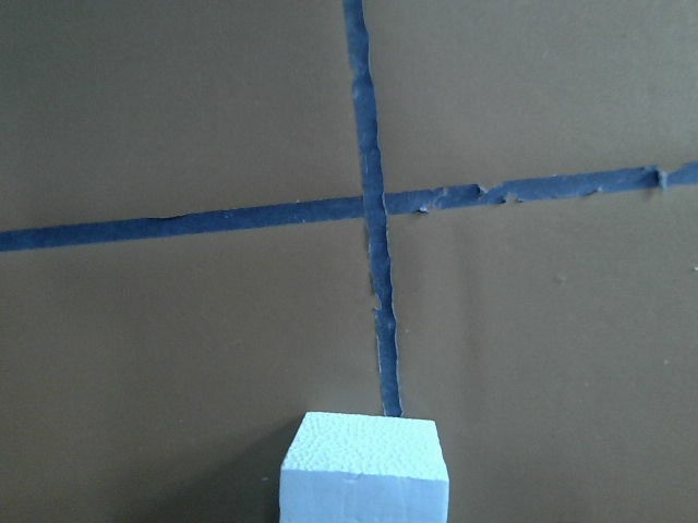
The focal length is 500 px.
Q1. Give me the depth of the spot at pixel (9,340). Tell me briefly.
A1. From where the picture was taken, the spot at pixel (9,340) is about 24.3 centimetres away.

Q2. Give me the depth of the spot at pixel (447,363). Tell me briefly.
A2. From where the picture was taken, the spot at pixel (447,363) is about 23.2 centimetres away.

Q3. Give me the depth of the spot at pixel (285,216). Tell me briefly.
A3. From where the picture was taken, the spot at pixel (285,216) is about 23.3 centimetres away.

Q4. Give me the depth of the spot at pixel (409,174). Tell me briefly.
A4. From where the picture was taken, the spot at pixel (409,174) is about 22.9 centimetres away.

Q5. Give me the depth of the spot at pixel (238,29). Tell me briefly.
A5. From where the picture was taken, the spot at pixel (238,29) is about 23.0 centimetres away.

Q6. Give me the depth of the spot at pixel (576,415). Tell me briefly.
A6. From where the picture was taken, the spot at pixel (576,415) is about 22.9 centimetres away.

